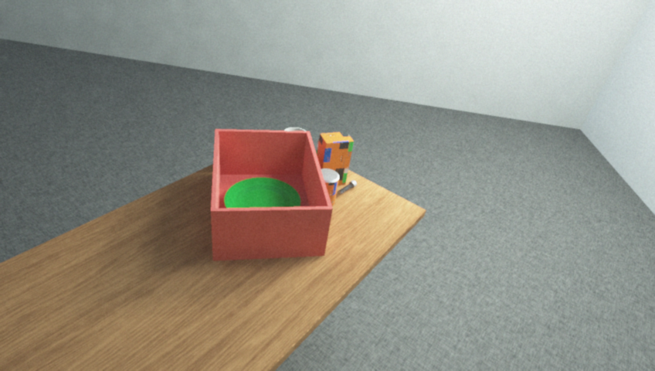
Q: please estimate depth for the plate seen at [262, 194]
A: ~1.34m
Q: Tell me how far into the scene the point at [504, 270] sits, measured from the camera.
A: ~2.23m
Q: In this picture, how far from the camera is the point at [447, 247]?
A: ~2.32m
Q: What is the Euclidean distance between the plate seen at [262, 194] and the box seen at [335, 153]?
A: ~0.27m
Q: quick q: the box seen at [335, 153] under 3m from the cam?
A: yes
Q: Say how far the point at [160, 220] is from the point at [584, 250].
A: ~2.37m
